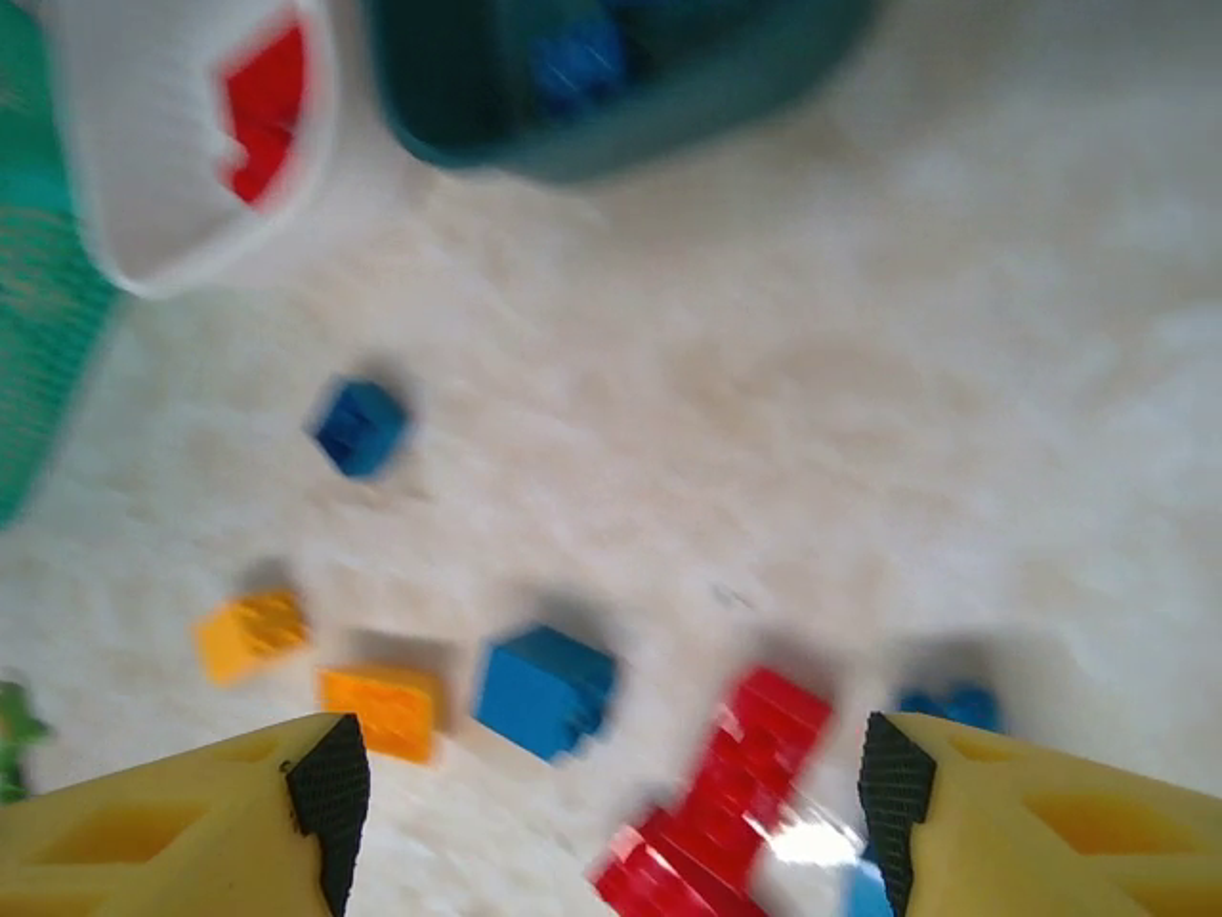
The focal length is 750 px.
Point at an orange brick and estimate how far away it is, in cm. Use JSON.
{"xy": [396, 702], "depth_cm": 31.1}
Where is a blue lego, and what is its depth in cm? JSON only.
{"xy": [545, 692], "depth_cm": 26.1}
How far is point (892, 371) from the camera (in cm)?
23.1
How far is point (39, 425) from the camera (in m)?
0.458
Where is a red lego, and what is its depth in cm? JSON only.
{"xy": [684, 860], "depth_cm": 25.5}
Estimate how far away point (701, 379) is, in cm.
26.2
